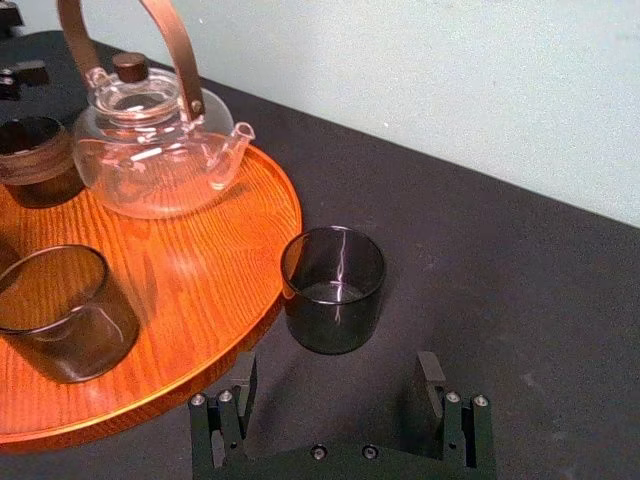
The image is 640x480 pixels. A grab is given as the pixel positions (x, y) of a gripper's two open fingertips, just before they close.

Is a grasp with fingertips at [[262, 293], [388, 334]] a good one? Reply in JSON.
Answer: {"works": true}

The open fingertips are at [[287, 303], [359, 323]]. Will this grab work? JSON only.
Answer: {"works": false, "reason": "too_narrow"}

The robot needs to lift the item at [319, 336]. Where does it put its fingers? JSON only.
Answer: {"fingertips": [[266, 287], [398, 293]]}

